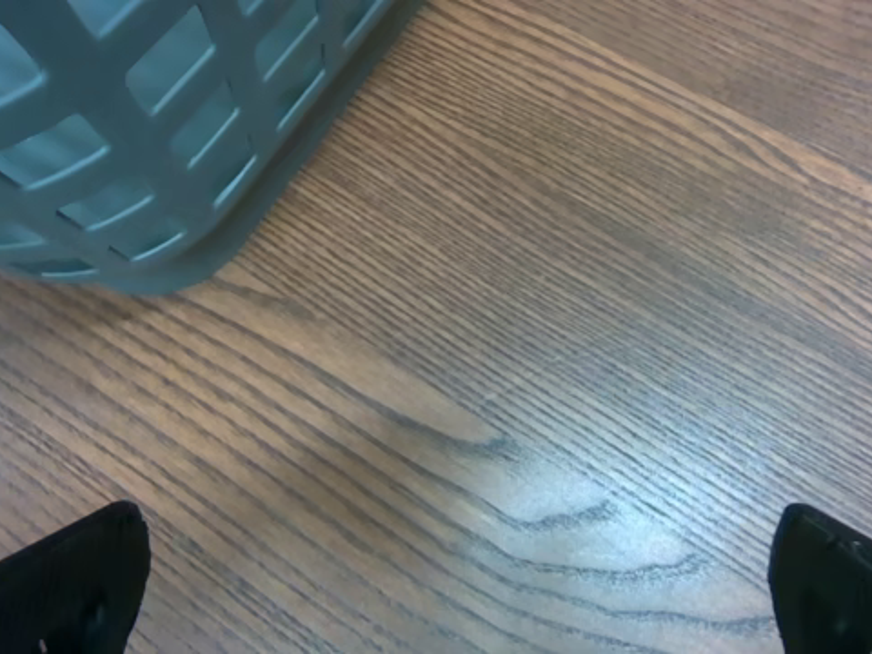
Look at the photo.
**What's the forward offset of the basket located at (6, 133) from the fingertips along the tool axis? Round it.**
Roughly 4 cm.

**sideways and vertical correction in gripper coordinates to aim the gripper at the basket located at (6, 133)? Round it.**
Left by 8 cm, up by 6 cm.

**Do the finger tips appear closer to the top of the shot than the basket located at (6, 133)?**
No.

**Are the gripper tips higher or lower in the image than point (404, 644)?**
Higher.

